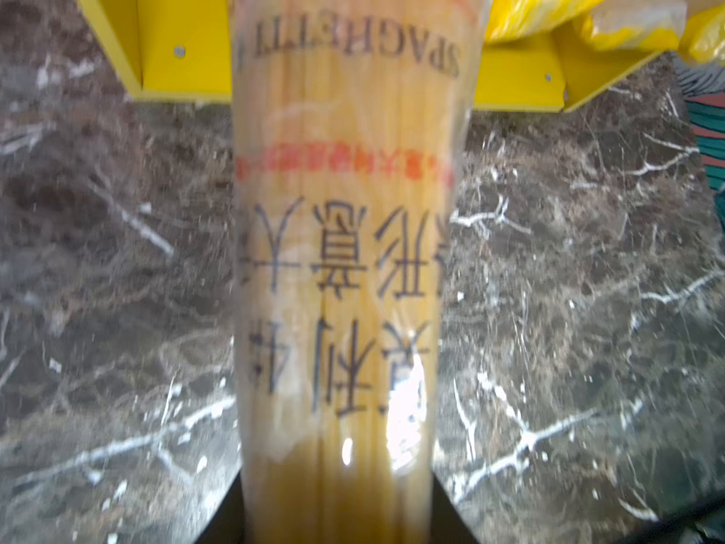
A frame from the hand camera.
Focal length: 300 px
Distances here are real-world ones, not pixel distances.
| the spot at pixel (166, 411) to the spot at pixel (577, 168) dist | 0.517 m |
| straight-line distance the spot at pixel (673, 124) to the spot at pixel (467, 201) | 0.403 m |
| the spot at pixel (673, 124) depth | 0.499 m |
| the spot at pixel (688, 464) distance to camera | 0.402 m |
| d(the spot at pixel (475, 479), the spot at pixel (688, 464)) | 0.293 m |
